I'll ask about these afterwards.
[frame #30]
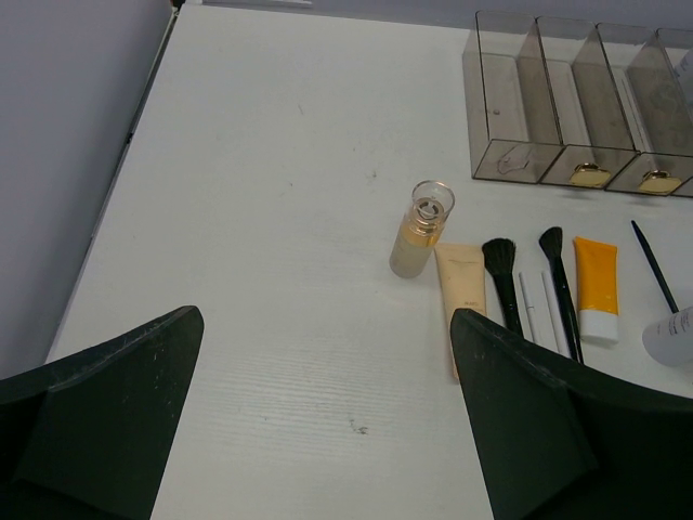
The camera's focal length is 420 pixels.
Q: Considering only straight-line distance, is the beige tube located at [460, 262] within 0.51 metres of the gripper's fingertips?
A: yes
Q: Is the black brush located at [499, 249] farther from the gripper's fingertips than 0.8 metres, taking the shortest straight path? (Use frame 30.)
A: no
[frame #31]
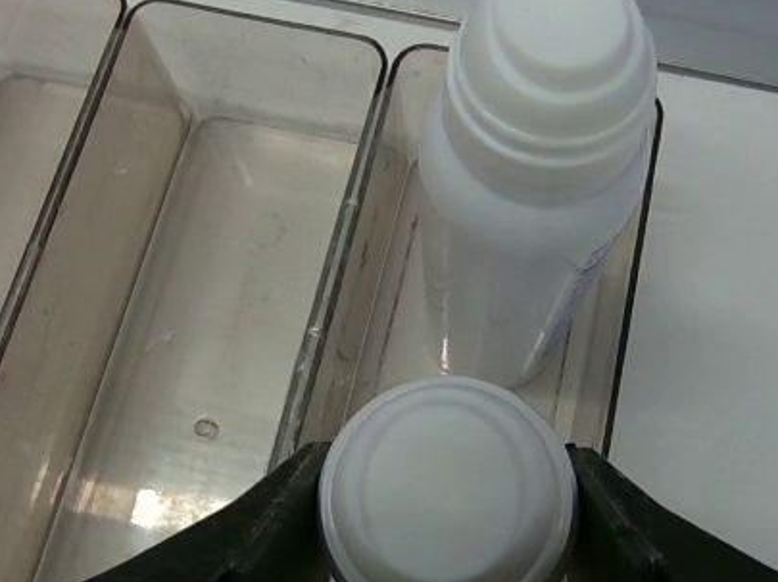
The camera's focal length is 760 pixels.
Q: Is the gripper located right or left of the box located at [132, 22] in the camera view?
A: right
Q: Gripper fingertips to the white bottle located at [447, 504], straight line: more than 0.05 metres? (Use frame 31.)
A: no
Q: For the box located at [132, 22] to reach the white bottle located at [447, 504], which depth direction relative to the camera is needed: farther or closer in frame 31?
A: closer
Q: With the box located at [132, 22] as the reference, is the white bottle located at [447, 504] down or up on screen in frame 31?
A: down
